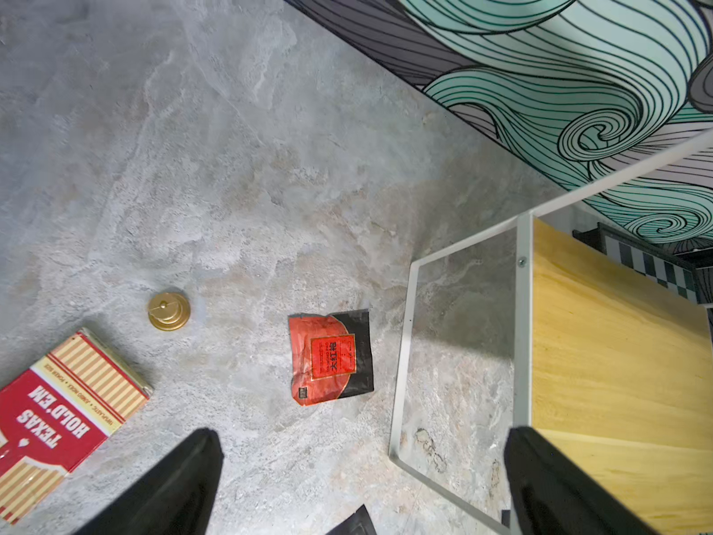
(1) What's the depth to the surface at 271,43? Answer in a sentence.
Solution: I'd estimate 13.6 in.
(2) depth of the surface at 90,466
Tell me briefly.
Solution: Estimated at 8.6 in.
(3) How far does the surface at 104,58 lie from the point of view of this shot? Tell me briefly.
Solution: Depth: 10.8 in.
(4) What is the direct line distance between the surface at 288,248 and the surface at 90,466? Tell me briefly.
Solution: Approximately 8.4 in.
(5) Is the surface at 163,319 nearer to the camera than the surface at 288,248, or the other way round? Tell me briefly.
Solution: the surface at 163,319
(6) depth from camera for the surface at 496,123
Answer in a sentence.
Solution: It's roughly 19.2 in from the lens.
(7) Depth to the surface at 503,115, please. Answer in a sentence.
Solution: That's 18.6 in.
